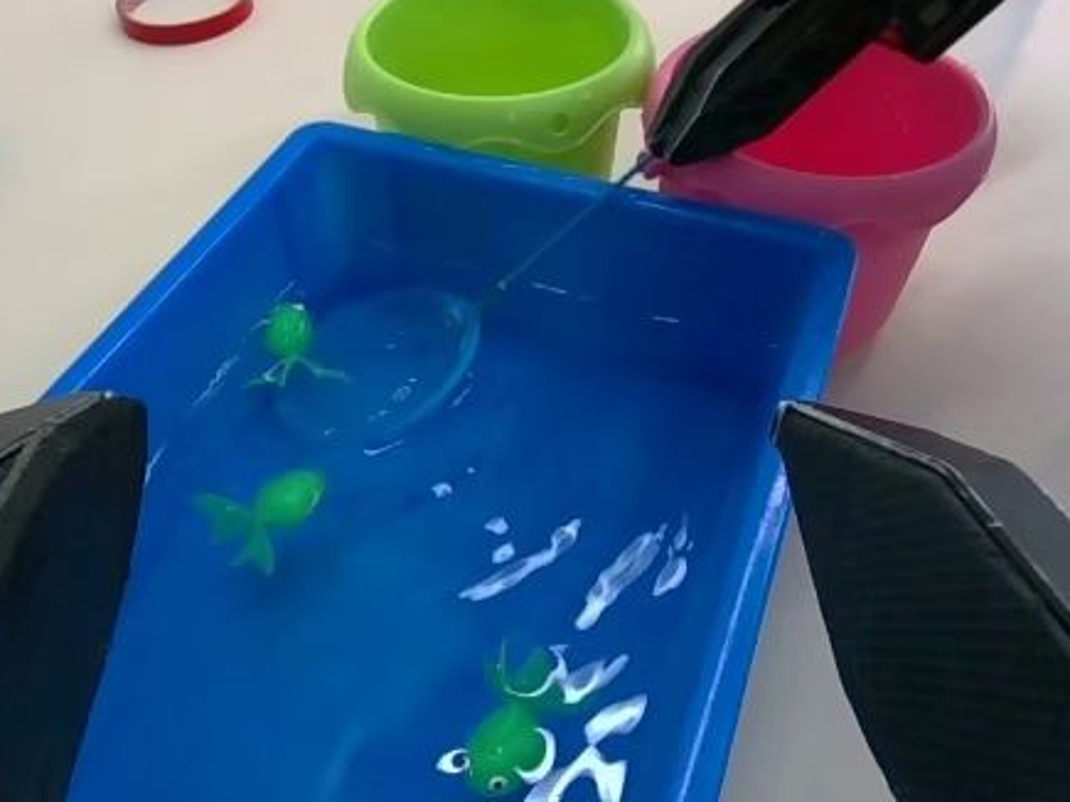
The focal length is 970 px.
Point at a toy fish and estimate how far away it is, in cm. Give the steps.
Location: (510, 751)
Endpoints: (480, 792), (554, 654)
Size in the image = sqrt((554 - 480)^2 + (792 - 654)^2) = 157 px
Physical size: about 3.8 cm
Distance from the camera = focal length * physical size / size in the image = 970 * 3.8 / 157 = 23.5 cm
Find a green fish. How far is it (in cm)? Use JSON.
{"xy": [291, 493], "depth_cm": 28.5}
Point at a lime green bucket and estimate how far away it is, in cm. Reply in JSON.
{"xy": [517, 62], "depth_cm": 35.9}
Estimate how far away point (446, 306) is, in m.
0.330
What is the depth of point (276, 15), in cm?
54.9
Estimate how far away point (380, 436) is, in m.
0.300
